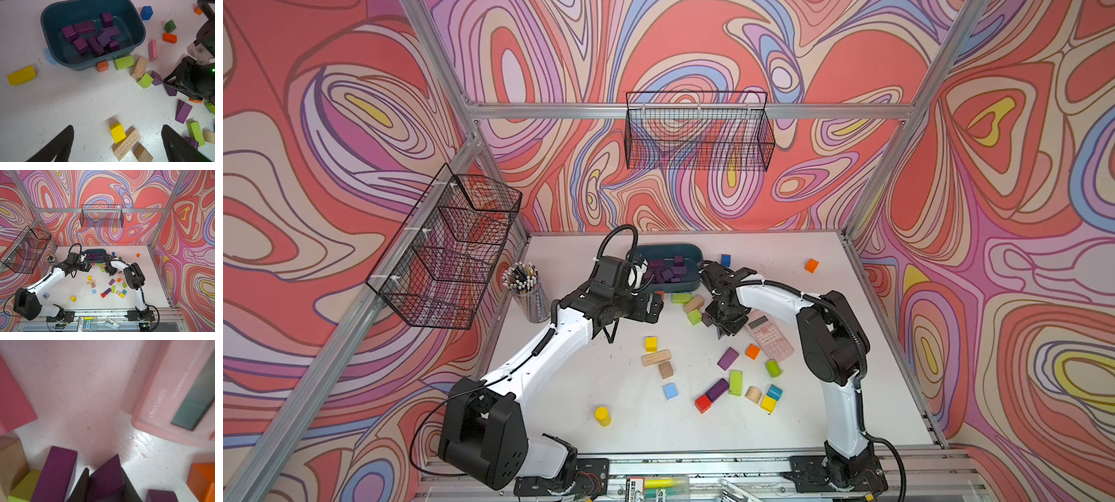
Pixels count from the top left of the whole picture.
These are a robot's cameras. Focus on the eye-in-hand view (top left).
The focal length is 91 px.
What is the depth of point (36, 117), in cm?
21.4
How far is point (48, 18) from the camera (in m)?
0.218
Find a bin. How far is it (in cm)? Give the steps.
Location: (52, 34)
Edges: (47, 43), (138, 13)
Size in the image = √((138 - 47)² + (43 - 13)²) = 96 px
Actual size ≈ 24.7 cm
Depth = focal length × actual size / size in the image = 91 × 24.7 / 96 = 23.4 cm
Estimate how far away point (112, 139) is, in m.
0.233
